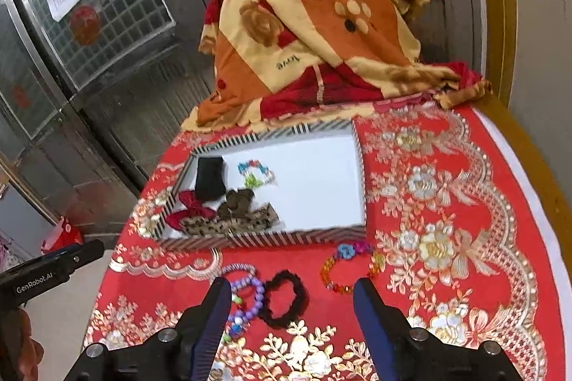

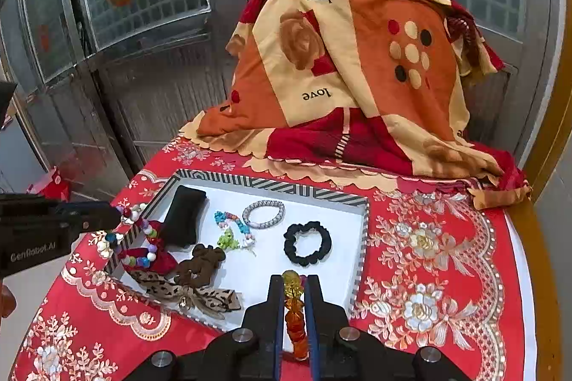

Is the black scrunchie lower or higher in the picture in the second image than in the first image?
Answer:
higher
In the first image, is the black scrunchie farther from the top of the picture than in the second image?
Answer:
yes
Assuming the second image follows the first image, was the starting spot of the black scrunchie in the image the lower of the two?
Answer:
yes
